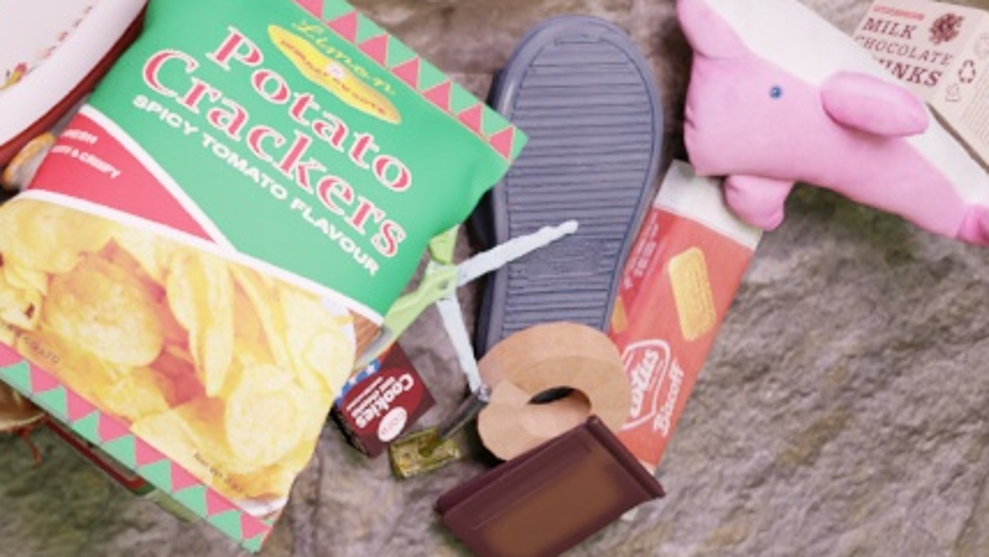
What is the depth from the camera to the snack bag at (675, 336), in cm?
133.1
